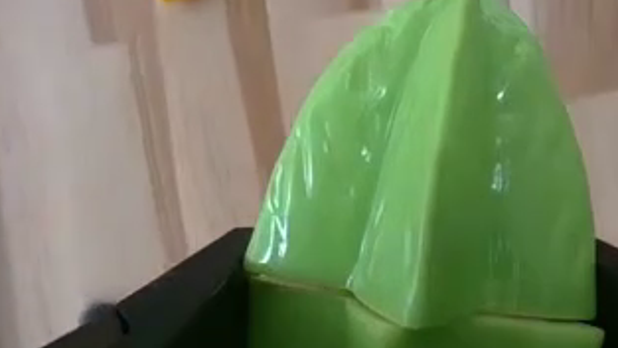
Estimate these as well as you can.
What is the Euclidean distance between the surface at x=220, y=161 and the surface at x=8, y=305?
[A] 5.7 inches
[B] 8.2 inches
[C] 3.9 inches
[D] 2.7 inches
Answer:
[C]
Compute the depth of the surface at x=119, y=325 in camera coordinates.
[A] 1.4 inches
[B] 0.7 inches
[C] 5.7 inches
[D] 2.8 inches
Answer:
[D]
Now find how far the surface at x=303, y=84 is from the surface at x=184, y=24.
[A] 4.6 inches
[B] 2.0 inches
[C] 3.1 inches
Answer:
[B]
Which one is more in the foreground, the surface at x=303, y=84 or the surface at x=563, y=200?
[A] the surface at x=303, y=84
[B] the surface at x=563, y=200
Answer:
[B]
